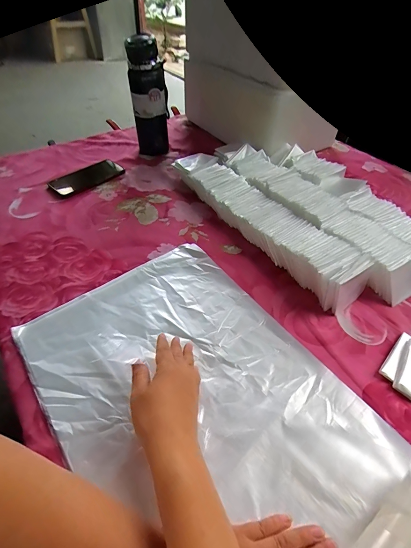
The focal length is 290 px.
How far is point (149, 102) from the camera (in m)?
0.638
